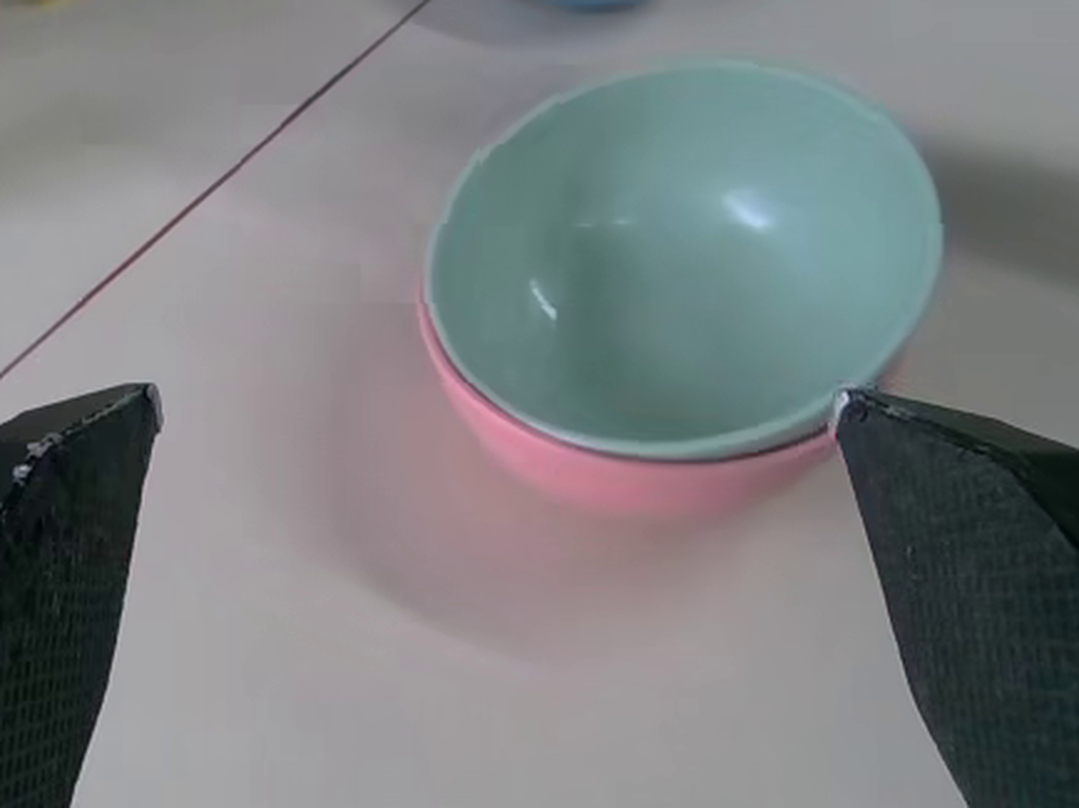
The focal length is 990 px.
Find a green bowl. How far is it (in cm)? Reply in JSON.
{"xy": [694, 249], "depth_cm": 30.2}
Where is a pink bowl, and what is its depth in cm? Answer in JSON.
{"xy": [580, 478], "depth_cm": 23.2}
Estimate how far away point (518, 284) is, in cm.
29.1
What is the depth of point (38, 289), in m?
0.319
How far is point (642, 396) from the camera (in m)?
0.283
